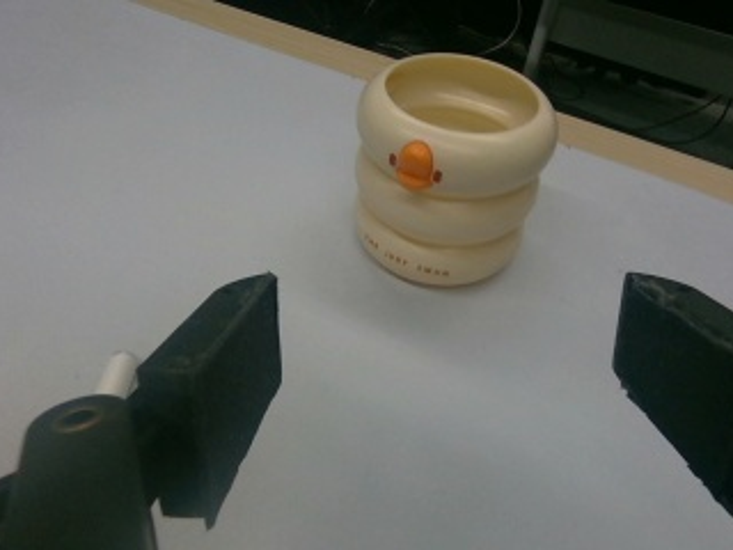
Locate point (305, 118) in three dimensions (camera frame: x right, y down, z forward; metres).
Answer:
(-0.048, -0.126, 0.405)

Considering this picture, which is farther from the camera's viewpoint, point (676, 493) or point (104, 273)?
point (104, 273)

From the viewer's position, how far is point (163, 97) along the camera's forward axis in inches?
16.35

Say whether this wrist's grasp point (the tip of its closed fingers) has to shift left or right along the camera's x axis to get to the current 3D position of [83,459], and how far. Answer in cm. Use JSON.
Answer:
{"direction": "left", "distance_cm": 4.7}

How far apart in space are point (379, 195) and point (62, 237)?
0.625 feet

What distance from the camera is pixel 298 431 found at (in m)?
0.227

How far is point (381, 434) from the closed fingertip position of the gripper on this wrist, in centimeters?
13.5

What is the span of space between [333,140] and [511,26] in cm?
155.1

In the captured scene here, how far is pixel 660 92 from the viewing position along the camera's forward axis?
1844 mm

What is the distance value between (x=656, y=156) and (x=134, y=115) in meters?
0.443

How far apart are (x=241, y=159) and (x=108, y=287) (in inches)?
5.24

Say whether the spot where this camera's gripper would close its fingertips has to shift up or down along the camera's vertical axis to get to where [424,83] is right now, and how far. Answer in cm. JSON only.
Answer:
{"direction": "up", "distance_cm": 11.5}

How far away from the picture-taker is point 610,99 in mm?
1788

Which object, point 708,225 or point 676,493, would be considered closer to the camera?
point 676,493

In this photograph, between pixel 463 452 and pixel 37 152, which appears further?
pixel 37 152

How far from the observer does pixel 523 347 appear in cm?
26.3

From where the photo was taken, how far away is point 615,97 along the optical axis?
5.899ft

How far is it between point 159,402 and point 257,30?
22.50 inches

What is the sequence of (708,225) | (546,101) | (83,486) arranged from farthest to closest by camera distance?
(708,225)
(546,101)
(83,486)

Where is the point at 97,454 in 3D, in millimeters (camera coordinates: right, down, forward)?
(-29, 20, 56)

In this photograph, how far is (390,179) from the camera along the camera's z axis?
0.244 metres

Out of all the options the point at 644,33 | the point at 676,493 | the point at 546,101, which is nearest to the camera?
the point at 676,493

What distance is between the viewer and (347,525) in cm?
20.1

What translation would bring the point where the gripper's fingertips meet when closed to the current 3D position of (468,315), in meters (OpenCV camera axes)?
(0.040, 0.016, 0.164)

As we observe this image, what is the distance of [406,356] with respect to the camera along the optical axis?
0.840 feet

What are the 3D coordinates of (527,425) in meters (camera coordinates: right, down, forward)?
(0.077, 0.072, 0.232)

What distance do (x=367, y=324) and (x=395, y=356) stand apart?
0.025 metres
